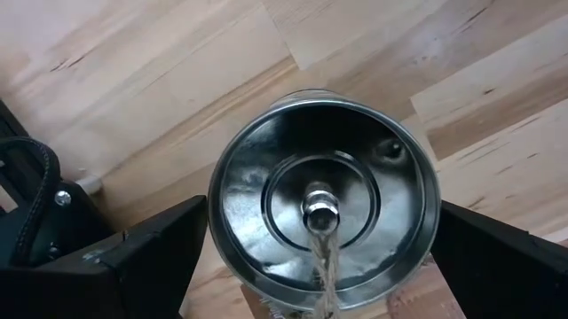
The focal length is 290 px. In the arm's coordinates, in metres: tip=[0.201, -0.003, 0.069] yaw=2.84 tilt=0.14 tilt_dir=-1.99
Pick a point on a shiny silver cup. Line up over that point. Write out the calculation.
Shiny silver cup: pixel (324, 208)
Going straight down, the gripper lands at: (312, 212)
Error right in the image ≈ 0.001 m
Error up in the image ≈ 0.012 m
Image right, in the arm's axes = (cos(yaw), sin(yaw)) = (cos(2.84), sin(2.84)) = (-0.955, 0.297)
Image up, in the arm's axes = (-sin(yaw), cos(yaw)) = (-0.297, -0.955)
Move = error right · image right + error up · image up = 0.001 · (-0.955, 0.297) + 0.012 · (-0.297, -0.955) = (-0.005, -0.011) m
Goal = tip + move = (0.201, -0.003) + (-0.005, -0.011) = (0.196, -0.014) m
Length of the move = √((-0.005)² + (-0.011)²) = 0.012 m
Already lined up (within 0.02 m)? 0.012 < 0.02, so yes
